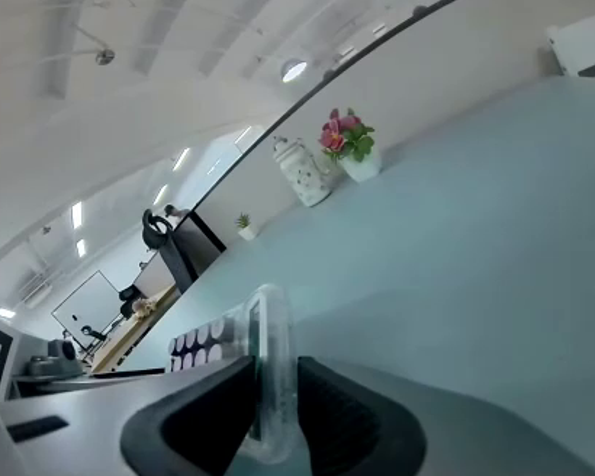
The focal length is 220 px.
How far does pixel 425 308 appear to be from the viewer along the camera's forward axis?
0.134 meters

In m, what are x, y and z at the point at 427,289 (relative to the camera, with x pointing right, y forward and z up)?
(0.095, 0.146, -0.037)

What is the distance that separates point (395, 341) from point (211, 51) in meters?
4.825

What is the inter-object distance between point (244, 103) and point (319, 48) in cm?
251.3

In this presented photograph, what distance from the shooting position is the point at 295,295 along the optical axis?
255mm

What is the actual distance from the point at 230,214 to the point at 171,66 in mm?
3864

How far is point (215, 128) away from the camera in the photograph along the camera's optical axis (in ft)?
11.534

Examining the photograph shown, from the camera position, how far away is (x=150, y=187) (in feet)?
14.120

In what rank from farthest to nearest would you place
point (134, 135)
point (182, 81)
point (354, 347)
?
1. point (182, 81)
2. point (134, 135)
3. point (354, 347)

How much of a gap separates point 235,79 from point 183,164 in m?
2.364

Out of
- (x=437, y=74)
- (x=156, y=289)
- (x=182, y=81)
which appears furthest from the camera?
(x=182, y=81)

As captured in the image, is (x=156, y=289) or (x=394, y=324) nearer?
(x=394, y=324)

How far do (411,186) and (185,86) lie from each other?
4.503m

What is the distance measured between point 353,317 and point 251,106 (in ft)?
17.884

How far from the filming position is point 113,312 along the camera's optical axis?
282.8 cm

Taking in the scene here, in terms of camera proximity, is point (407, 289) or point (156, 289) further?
point (156, 289)

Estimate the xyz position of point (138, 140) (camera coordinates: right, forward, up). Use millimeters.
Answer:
(-2082, 2344, 1329)

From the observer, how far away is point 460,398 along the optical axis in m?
0.087

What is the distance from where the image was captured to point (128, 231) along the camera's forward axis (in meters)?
4.705

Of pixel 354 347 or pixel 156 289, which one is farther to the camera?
pixel 156 289

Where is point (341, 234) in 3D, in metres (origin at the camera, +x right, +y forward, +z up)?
(0.064, 0.316, 0.005)

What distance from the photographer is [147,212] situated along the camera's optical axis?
913 millimetres

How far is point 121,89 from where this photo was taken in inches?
88.47
